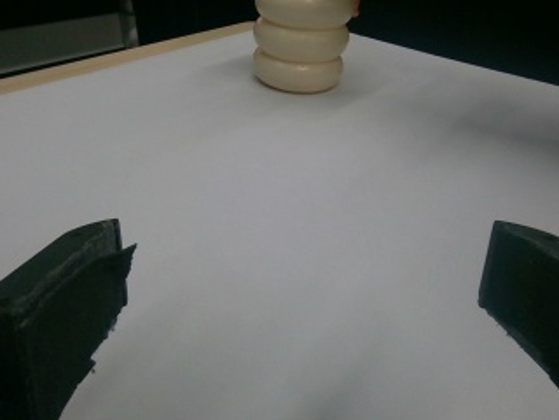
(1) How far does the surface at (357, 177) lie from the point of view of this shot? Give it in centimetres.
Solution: 30.1 cm
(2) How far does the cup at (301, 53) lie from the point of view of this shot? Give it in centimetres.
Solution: 38.0 cm
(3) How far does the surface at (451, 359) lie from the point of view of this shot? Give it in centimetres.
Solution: 18.8 cm
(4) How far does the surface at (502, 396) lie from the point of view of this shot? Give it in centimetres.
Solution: 17.6 cm
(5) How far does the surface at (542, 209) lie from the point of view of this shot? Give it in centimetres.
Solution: 29.1 cm
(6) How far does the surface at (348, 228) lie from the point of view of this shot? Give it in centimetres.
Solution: 25.4 cm
